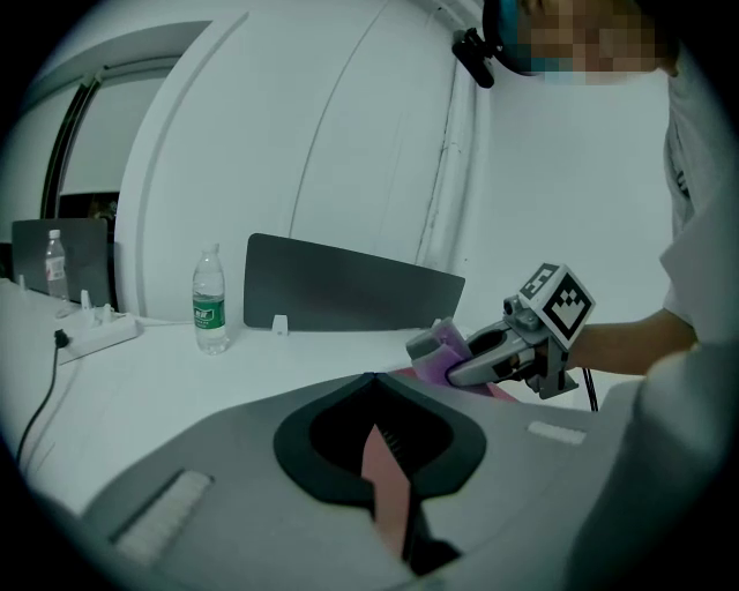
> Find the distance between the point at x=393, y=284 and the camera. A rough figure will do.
I'd estimate 55 cm.
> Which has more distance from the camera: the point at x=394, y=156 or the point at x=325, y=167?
The point at x=394, y=156.
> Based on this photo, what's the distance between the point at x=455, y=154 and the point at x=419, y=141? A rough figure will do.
Roughly 16 cm.
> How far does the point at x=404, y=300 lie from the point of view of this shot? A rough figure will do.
It's 60 cm away.
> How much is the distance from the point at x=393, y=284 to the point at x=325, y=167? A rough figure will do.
Somewhere around 43 cm.
